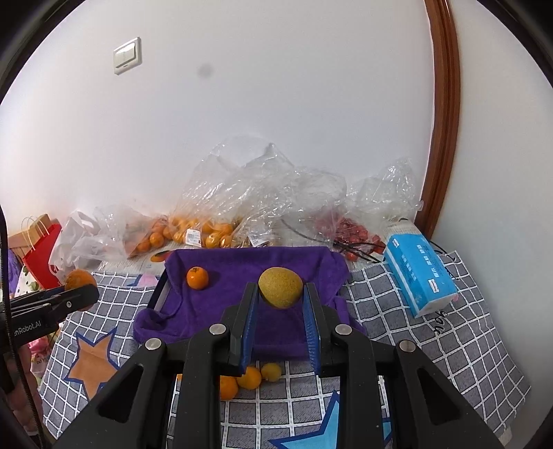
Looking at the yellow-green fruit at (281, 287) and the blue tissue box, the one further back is the blue tissue box.
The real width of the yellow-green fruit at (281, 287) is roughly 1.0 in.
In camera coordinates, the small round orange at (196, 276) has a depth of 14.2 in.
